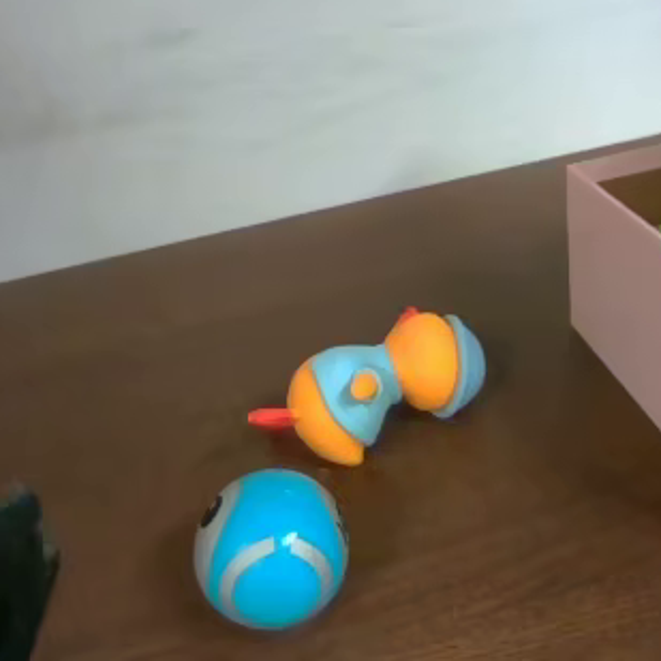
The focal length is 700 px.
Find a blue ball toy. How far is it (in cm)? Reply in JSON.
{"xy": [272, 535], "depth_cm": 25.0}
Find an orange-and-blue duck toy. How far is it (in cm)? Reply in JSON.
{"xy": [420, 371], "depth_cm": 34.6}
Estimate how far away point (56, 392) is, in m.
0.45
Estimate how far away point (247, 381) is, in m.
0.43
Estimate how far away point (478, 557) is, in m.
0.29
